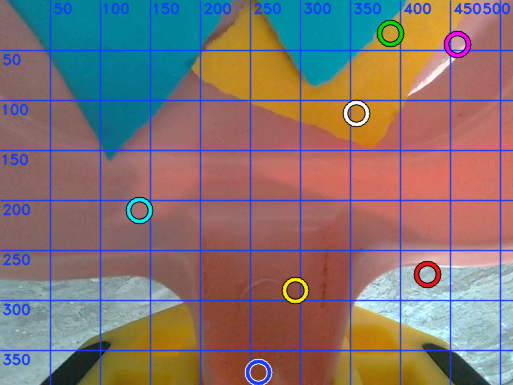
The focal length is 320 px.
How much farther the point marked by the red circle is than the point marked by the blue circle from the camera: 5.4 cm.
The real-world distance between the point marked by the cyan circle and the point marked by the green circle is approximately 6.2 cm.
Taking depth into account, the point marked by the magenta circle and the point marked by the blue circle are 8.4 cm apart.
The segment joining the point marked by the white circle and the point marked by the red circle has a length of 7.9 cm.
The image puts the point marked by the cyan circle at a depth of 5.9 cm.
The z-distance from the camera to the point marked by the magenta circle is 7.1 cm.
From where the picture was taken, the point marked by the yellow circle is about 5.8 cm away.
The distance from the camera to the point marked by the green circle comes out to 6.5 cm.
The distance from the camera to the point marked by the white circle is 7.2 cm.
